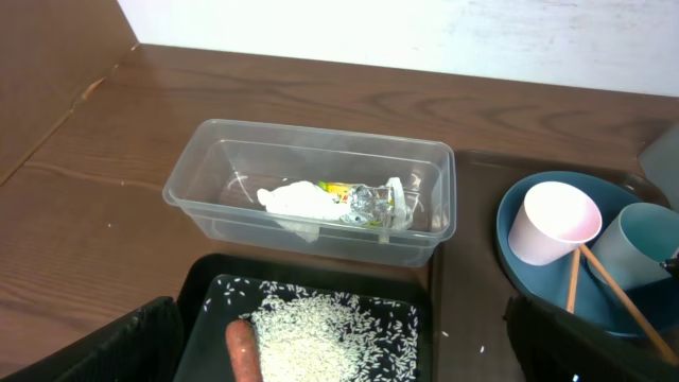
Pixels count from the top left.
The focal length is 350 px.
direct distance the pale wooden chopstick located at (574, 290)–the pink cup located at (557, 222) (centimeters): 7.8
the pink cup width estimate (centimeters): 9.5
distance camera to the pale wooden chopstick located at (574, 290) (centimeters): 38.3
